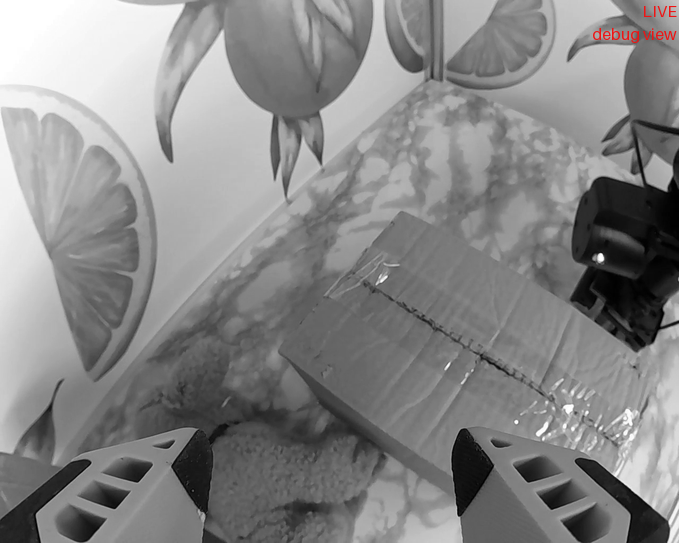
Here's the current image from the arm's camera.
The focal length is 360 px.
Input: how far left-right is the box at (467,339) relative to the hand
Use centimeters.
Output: right 8.9
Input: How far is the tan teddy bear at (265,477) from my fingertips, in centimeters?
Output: 16.0
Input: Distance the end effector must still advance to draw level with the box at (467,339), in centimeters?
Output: 9.1
